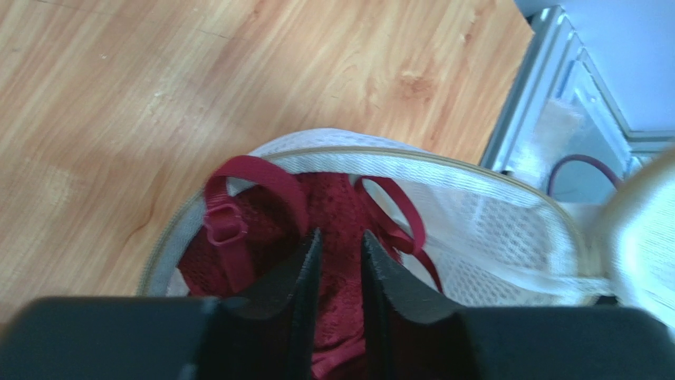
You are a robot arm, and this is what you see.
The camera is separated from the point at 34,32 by one hundred sixty-nine millimetres.
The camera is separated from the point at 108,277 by one hundred ninety-six millimetres.
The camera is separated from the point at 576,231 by one hundred thirty-two millimetres.
